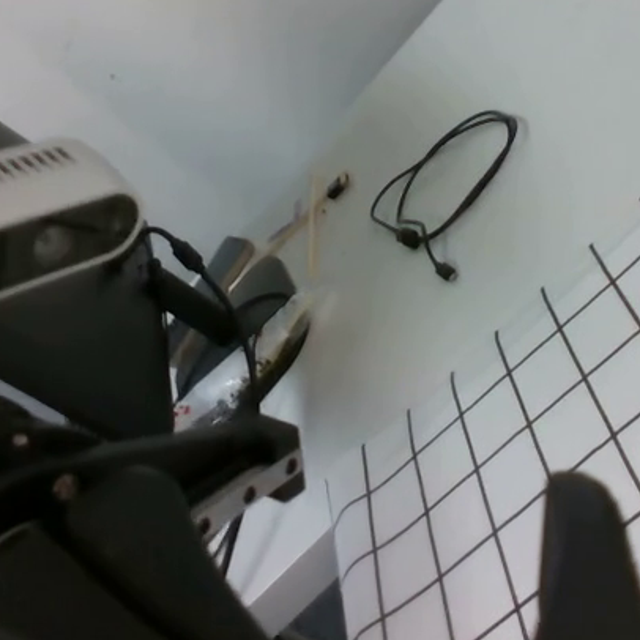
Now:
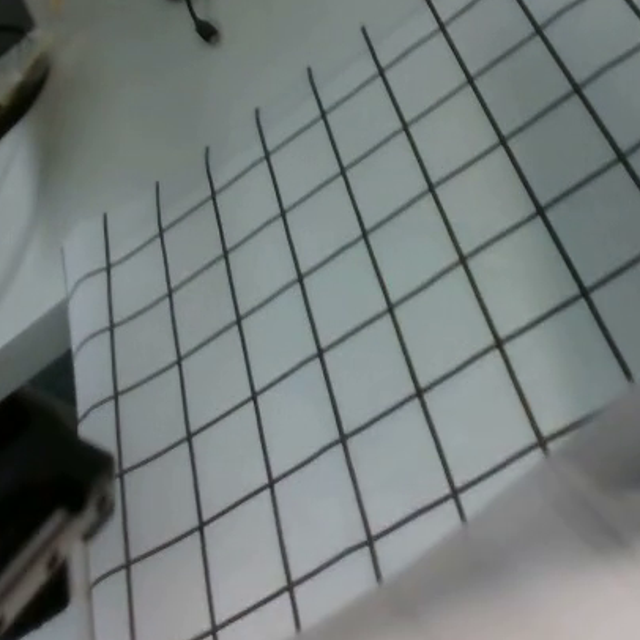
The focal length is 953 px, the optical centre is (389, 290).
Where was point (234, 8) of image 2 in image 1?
[468, 248]
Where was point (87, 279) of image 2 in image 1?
[350, 506]
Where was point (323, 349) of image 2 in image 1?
hidden
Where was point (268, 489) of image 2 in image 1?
out of view
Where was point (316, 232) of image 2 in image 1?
[563, 437]
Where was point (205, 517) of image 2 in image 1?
out of view
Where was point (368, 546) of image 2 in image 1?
out of view
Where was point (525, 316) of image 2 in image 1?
out of view
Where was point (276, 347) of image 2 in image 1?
[535, 557]
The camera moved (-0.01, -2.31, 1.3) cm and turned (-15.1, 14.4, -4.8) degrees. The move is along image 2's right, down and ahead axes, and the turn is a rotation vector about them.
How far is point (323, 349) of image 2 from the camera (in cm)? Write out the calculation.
In image 1: hidden, so can't triangulate
Depth by eye ≈ 41.7 cm
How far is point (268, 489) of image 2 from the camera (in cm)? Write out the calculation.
In image 1: out of view, so can't triangulate
Depth by eye ≈ 40.1 cm
